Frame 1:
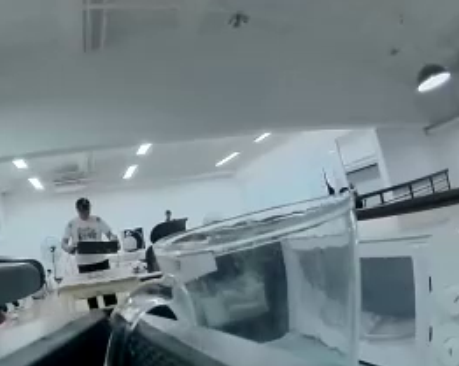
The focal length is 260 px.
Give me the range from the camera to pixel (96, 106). around 2.58m
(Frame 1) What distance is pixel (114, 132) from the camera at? around 2.65m
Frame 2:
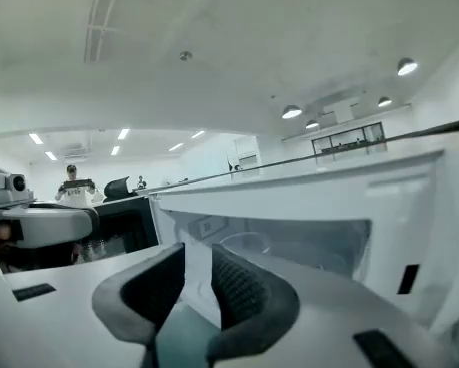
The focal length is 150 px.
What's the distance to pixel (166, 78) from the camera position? around 2.40m
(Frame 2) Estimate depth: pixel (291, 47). around 2.53m
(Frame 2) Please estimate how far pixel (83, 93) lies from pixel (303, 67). around 5.02m
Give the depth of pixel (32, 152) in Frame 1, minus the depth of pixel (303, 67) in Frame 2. -1.10m
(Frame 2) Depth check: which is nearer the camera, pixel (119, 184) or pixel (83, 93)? pixel (119, 184)
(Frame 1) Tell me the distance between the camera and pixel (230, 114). around 3.36m
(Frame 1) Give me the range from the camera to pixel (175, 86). around 3.05m
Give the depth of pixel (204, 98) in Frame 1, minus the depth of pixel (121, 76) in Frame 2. 1.42m
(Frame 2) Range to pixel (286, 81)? around 3.85m
